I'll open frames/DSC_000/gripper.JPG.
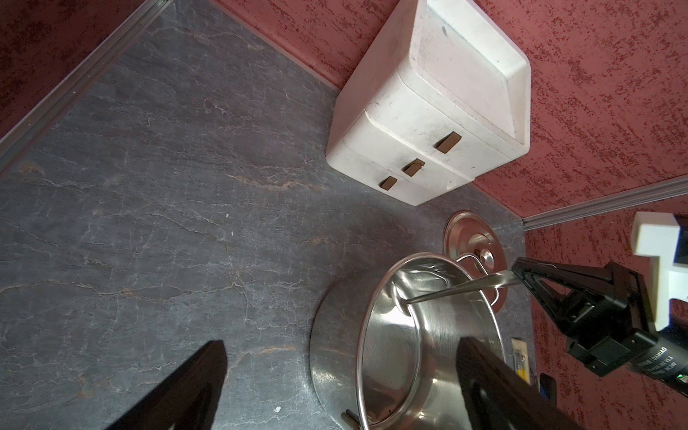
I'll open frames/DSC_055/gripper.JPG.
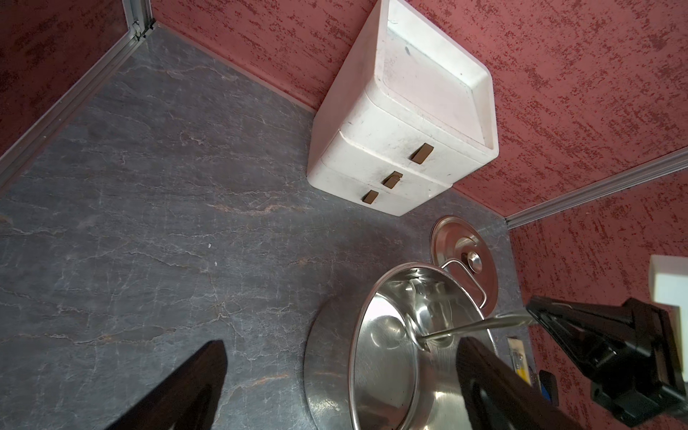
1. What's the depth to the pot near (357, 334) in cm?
27.2 centimeters or so.
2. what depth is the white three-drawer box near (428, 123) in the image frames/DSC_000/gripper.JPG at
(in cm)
Its depth is about 36.8 centimeters.
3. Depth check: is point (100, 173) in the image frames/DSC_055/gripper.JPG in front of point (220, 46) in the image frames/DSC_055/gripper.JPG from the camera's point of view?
Yes
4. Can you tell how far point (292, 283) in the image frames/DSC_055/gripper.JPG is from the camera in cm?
Depth: 42.6 centimeters.
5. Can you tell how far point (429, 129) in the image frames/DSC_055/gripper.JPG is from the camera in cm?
About 36.7 centimeters.
